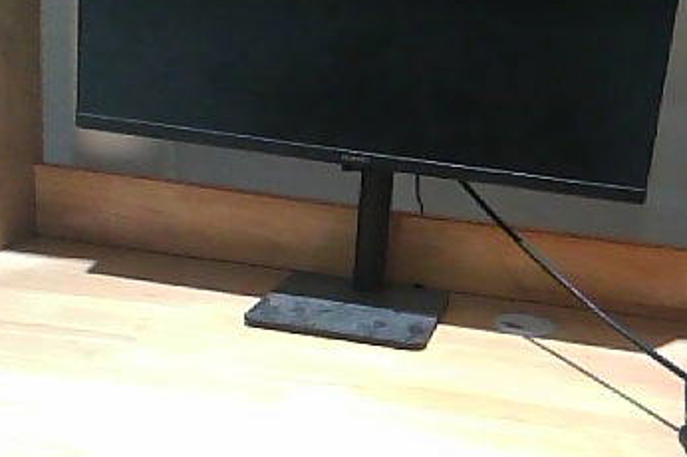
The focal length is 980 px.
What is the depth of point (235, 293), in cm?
99.9
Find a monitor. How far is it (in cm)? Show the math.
Position in the image: (378, 16)
Opposite edges: (78, 113), (658, 113)
Apparent size = 658 - 78 = 580 px
Physical size ≈ 54.0 cm
Depth = focal length × physical size / apparent size = 980 × 54.0 / 580 = 91.2 cm
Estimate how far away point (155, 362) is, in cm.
80.7
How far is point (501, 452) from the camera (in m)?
0.732
